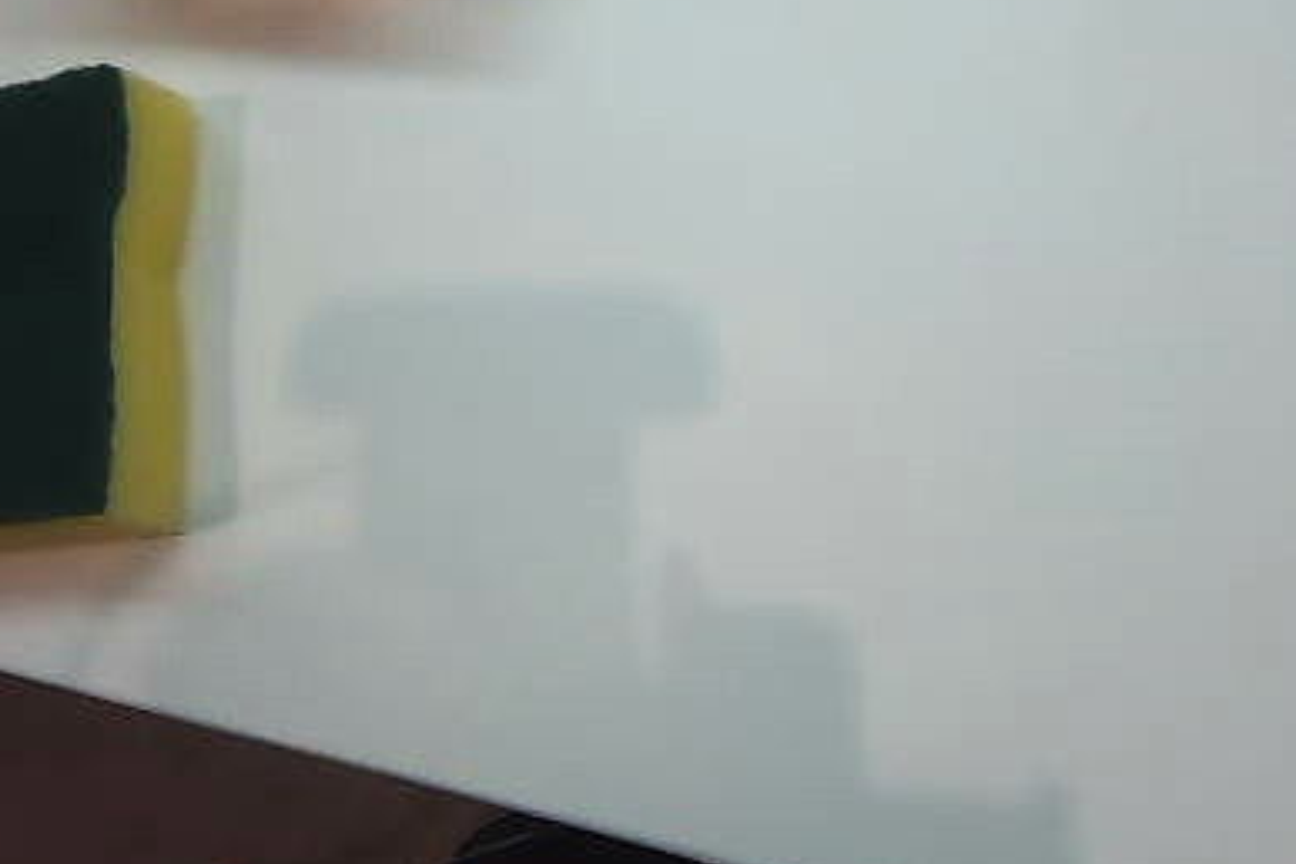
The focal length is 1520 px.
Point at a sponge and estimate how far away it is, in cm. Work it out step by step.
Pixel: (28, 356)
Edges: (13, 543), (25, 84)
Apparent span = √((25 − 13)² + (543 − 84)²) = 459 px
Actual span ≈ 10.4 cm
Depth = focal length × actual span / apparent span = 1520 × 10.4 / 459 = 34.4 cm
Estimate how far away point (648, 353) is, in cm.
31.6
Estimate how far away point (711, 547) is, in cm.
30.2
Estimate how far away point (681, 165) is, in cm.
32.2
